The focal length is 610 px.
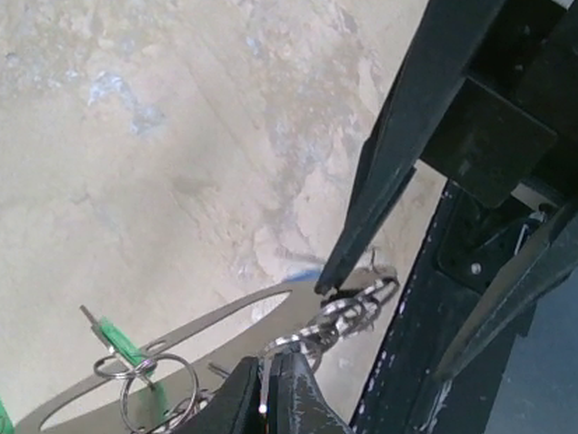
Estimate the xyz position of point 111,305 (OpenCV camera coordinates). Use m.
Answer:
(-0.124, 0.063, 0.422)

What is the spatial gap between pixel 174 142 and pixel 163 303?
0.123 m

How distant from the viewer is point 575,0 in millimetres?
170

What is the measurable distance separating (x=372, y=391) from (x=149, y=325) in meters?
0.183

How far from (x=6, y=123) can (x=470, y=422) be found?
1.393 feet

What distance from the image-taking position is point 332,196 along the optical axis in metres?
0.502

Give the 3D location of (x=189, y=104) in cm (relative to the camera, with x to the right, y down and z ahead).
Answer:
(-7.7, -8.6, 47.8)

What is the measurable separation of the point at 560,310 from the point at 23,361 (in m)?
0.455

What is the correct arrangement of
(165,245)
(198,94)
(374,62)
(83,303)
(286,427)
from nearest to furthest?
1. (286,427)
2. (83,303)
3. (165,245)
4. (198,94)
5. (374,62)

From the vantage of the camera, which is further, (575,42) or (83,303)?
(83,303)

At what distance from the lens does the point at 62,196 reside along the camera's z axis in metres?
0.428

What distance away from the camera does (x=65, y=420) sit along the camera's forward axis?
0.393m

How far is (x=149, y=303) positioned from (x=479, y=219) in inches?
11.55

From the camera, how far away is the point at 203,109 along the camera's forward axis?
18.91 inches

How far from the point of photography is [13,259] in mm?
407

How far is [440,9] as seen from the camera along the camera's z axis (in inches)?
7.12

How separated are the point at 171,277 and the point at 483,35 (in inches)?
12.37

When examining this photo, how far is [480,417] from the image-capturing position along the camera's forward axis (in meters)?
0.494

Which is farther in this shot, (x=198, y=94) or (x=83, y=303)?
(x=198, y=94)

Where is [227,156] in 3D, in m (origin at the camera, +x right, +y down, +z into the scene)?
(-0.048, -0.047, 0.478)

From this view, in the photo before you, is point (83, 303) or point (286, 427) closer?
point (286, 427)

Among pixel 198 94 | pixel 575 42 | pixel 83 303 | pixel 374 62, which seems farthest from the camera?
pixel 374 62

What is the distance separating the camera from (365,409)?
0.465 metres
